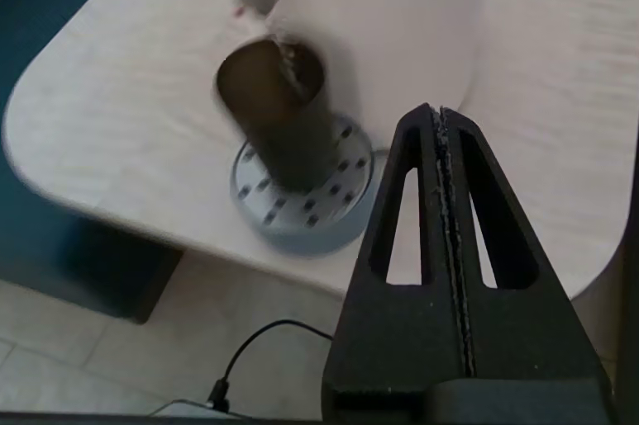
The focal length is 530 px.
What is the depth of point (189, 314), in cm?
119.0
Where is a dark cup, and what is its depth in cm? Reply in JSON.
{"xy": [272, 91], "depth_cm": 38.8}
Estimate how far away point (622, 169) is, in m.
0.48
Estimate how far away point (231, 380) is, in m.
1.11
